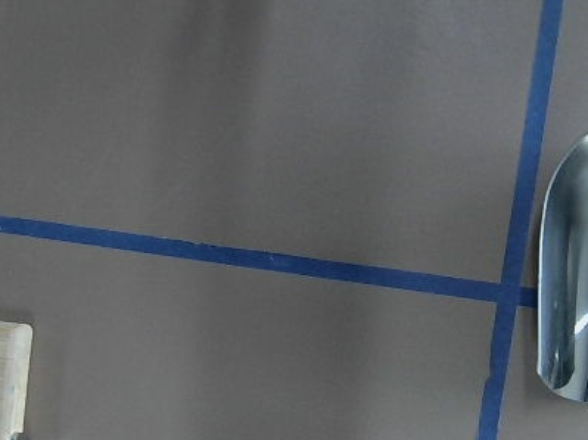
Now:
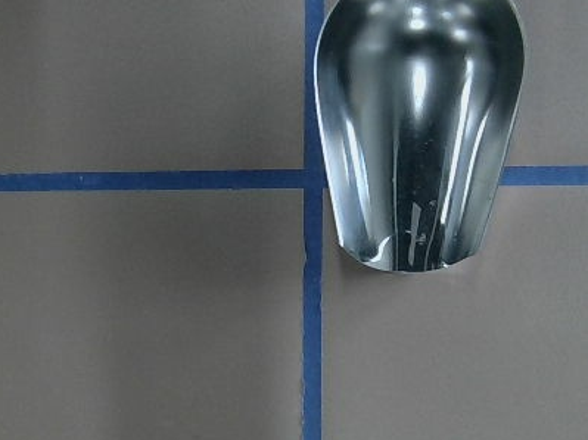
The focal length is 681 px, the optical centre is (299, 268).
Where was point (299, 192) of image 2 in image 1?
[492, 305]
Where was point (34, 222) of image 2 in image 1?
[217, 295]
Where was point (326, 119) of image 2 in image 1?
[545, 247]
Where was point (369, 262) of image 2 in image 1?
[559, 390]
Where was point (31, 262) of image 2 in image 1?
[209, 333]
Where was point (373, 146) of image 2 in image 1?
[587, 279]
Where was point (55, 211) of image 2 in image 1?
[239, 286]
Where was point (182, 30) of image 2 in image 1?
[392, 126]
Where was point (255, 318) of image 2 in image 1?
[427, 425]
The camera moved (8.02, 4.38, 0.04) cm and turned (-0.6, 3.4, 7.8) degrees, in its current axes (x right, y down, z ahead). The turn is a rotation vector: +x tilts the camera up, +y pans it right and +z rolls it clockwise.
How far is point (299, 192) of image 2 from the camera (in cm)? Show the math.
Match in image 1: (492, 305)
Lens distortion: small
With the camera's turn undone = (492, 305) rotated by (0.6, -3.4, -7.8) degrees = (452, 274)
Disparity in x = 452 - 299 = 153 px
Pixels from centre = 452 - 299 = 153 px
Depth = (focal length * move right - pixels from centre * move ahead) / disparity = (681 * 8.02 - 153 * 0.04) / 153 = (5461.62 - 6.12) / 153 = 5455.5 / 153 = 35.7 cm
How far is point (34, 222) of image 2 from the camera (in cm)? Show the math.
Match in image 1: (217, 295)
Lens distortion: small
With the camera's turn undone = (217, 295) rotated by (0.6, -3.4, -7.8) degrees = (180, 302)
Disparity in x = 180 - 34 = 146 px
Pixels from centre = 180 - 299 = -119 px
Depth = (focal length * move right - pixels from centre * move ahead) / disparity = (681 * 8.02 - (-119) * 0.04) / 146 = (5461.62 - (-4.76)) / 146 = 5466.38 / 146 = 37.4 cm
